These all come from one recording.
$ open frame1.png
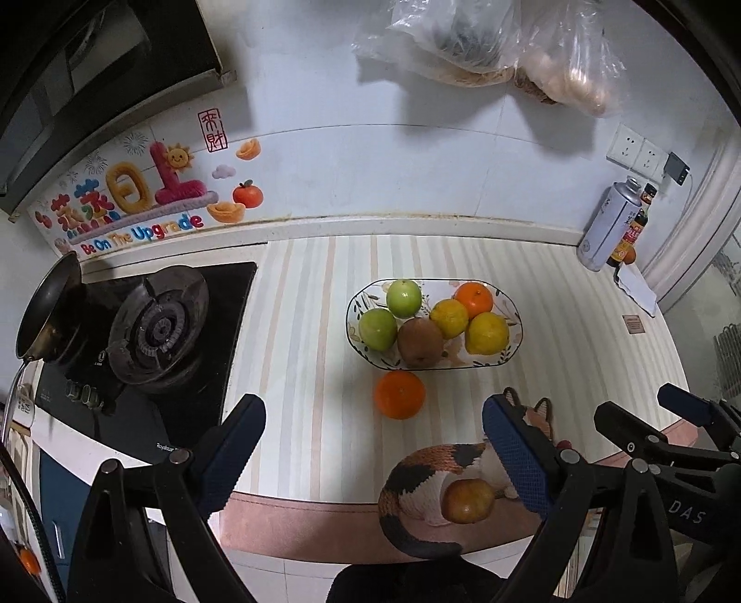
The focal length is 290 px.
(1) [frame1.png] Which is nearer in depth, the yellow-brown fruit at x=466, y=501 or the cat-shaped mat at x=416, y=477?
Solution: The yellow-brown fruit.
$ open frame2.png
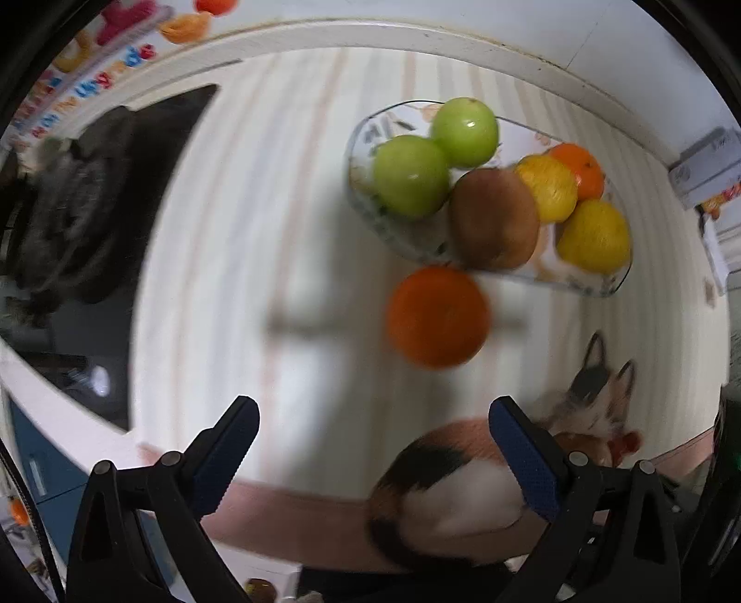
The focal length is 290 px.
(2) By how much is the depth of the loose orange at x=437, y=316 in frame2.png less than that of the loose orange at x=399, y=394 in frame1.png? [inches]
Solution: 7.3 inches.
